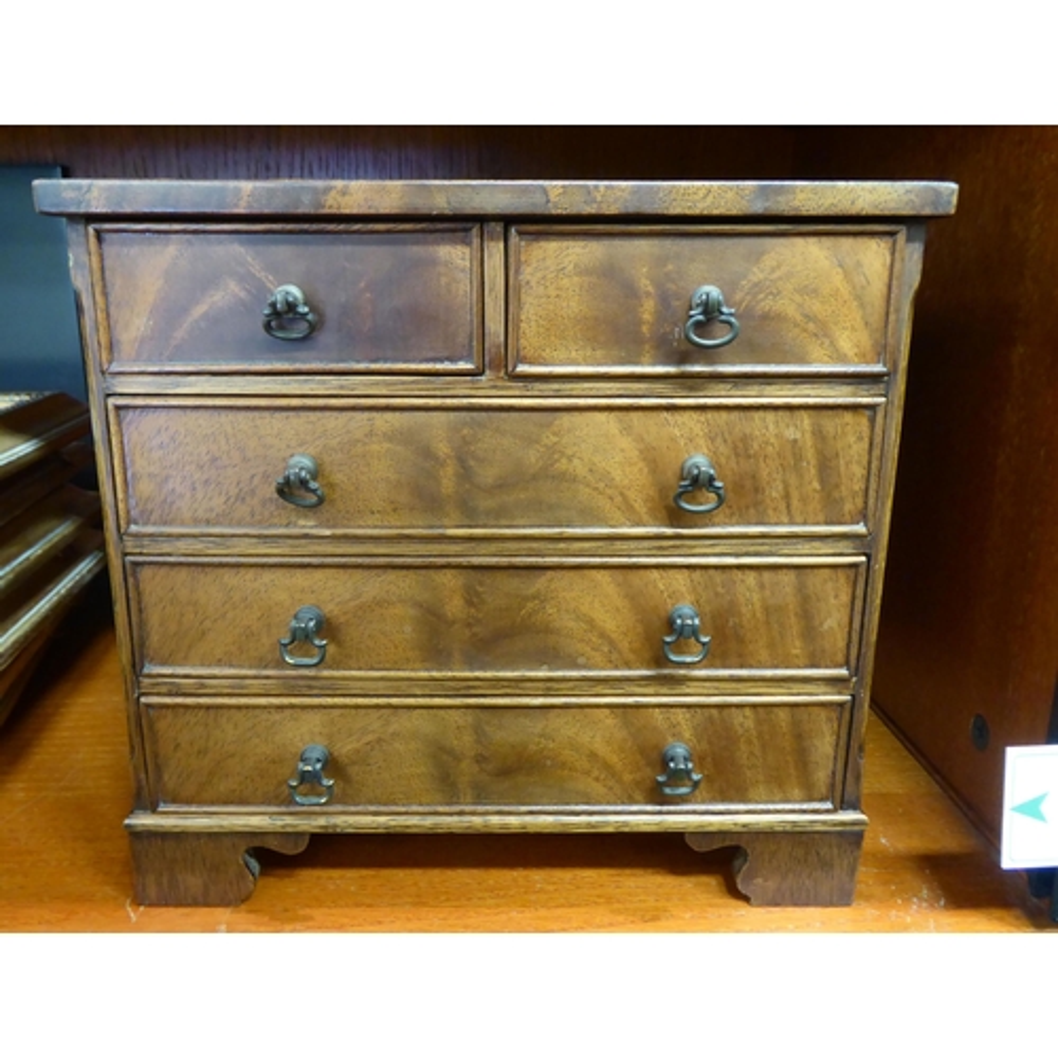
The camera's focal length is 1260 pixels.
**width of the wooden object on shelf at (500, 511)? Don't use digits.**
Thirteen inches

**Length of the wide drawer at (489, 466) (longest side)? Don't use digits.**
Twelve inches

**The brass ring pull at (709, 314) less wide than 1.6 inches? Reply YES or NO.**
YES

